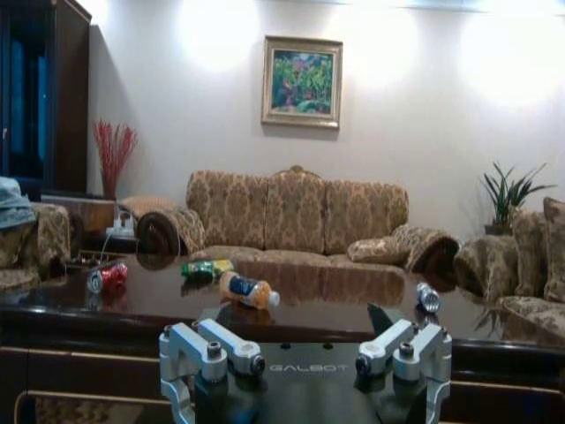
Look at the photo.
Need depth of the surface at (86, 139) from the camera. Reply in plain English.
Seen from the camera, the surface at (86, 139) lies at a depth of 113.7 in.
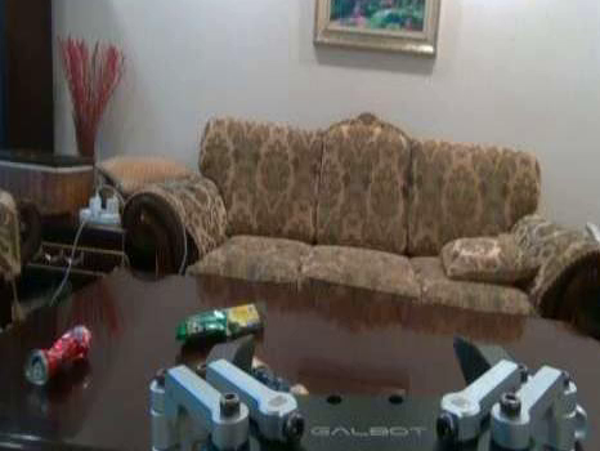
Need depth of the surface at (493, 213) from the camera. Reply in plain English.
Seen from the camera, the surface at (493, 213) lies at a depth of 91.3 in.
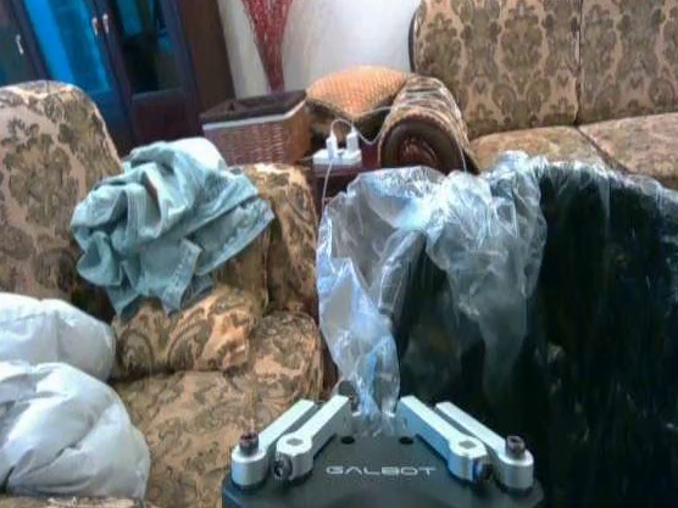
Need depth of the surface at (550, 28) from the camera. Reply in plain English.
Seen from the camera, the surface at (550, 28) lies at a depth of 70.5 in.
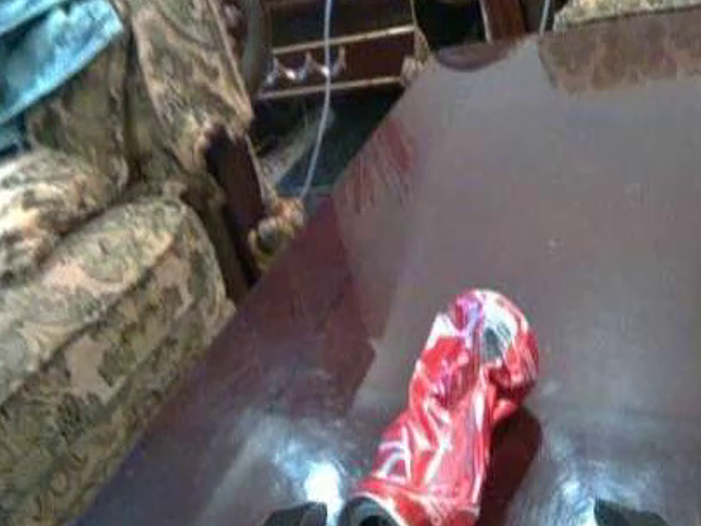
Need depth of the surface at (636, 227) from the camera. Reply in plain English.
Seen from the camera, the surface at (636, 227) lies at a depth of 15.9 in.
